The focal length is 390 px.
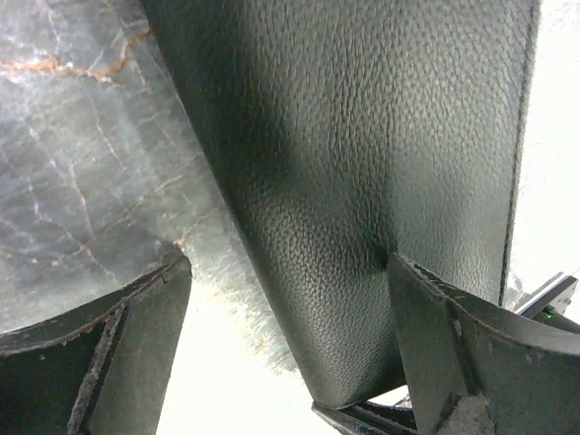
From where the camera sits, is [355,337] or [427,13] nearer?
[427,13]

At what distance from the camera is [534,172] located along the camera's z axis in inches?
12.23

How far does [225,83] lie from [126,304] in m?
0.064

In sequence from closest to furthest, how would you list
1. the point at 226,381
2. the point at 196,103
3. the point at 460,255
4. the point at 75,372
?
the point at 75,372, the point at 196,103, the point at 460,255, the point at 226,381

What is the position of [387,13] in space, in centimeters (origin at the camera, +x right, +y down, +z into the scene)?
(2.8, -5.9, 11.0)

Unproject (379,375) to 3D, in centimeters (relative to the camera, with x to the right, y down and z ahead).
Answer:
(4.5, 8.0, 19.6)

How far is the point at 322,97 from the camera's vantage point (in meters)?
0.115

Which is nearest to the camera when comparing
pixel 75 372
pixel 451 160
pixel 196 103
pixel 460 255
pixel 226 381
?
pixel 75 372

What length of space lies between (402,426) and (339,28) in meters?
0.178

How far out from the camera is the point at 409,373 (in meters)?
0.122

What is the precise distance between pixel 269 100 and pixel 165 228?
6.3 cm

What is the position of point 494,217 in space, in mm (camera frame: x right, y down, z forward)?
(89, 0, 166)

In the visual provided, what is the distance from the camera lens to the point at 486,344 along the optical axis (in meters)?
0.075

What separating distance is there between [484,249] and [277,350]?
11.6cm

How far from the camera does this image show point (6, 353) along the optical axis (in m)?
0.060

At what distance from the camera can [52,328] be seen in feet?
0.268

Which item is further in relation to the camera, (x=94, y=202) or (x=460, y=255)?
(x=460, y=255)

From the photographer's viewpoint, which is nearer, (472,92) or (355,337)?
(472,92)

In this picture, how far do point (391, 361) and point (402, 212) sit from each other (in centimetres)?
8.8

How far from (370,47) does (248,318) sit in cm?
12.9

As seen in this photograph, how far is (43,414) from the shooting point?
0.210 feet

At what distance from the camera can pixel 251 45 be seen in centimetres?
10.2

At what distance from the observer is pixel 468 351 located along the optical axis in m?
0.082
